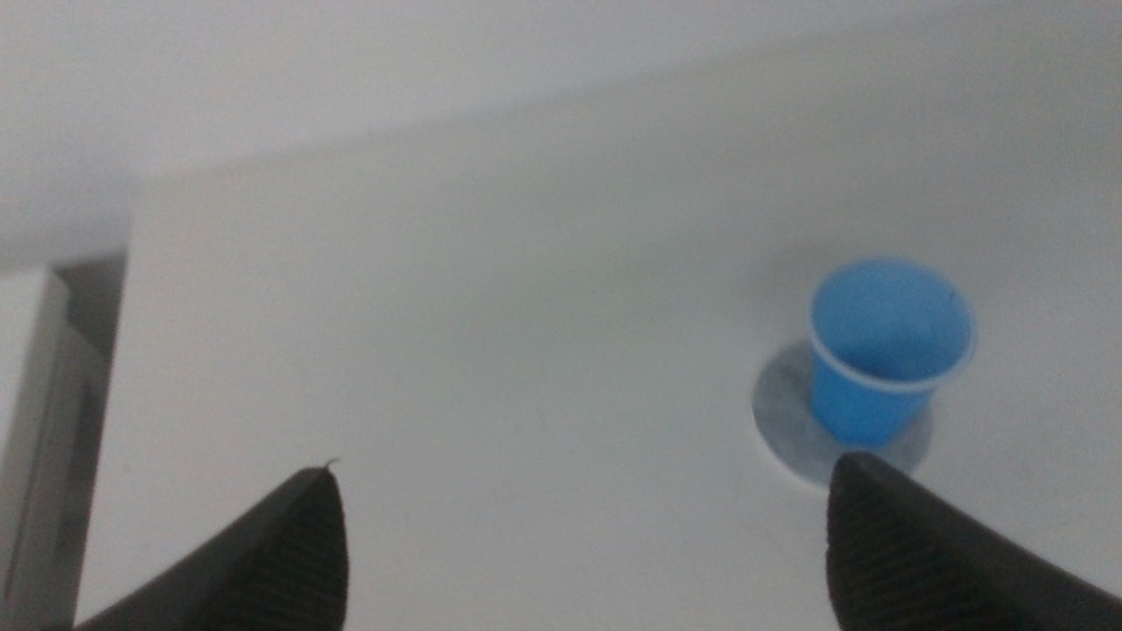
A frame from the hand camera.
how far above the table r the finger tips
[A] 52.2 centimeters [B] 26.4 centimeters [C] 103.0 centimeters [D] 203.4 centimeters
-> B
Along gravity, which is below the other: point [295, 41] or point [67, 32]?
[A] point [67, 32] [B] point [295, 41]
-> B
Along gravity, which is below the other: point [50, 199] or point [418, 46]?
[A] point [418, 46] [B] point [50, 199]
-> B
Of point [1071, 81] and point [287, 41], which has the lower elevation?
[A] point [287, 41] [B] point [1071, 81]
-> B
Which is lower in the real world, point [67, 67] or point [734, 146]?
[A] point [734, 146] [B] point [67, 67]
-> A
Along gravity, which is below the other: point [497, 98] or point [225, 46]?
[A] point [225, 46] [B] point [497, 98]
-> B
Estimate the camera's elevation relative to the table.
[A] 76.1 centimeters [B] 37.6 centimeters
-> B
